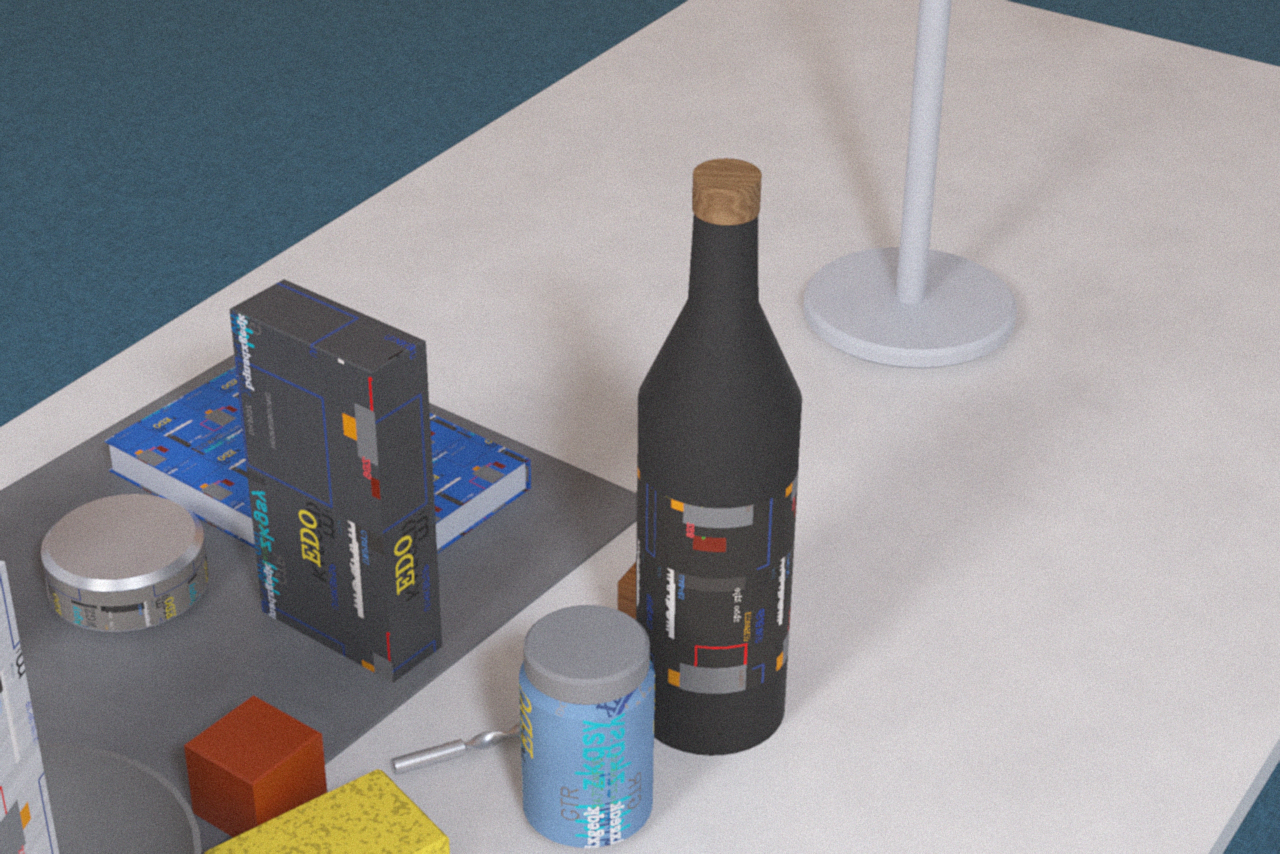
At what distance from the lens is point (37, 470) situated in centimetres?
130.5

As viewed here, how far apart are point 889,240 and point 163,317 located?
1.524m

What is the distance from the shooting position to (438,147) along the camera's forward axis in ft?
10.708

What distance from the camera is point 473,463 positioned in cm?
127.6

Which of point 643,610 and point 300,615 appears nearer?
point 643,610

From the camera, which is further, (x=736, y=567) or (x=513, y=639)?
(x=513, y=639)

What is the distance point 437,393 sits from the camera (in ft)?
4.534

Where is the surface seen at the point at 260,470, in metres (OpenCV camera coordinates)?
(-0.192, 0.022, 1.137)

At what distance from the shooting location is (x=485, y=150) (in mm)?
1658

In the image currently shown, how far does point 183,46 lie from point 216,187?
19.44 inches

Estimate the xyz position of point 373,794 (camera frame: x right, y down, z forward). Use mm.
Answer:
(-124, 171, 1049)

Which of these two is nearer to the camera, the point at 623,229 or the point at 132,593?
the point at 132,593

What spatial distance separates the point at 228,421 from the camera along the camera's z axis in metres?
1.310

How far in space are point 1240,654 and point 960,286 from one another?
1.227 ft

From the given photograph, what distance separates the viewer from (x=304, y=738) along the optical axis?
41.18 inches

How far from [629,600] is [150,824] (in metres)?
0.283

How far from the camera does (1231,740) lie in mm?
1121
